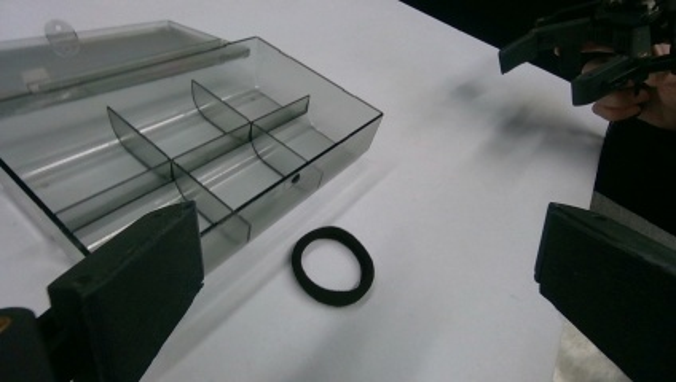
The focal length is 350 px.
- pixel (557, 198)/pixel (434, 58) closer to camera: pixel (557, 198)
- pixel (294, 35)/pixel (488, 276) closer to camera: pixel (488, 276)
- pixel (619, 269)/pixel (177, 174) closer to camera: pixel (619, 269)
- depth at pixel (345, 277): 0.193m
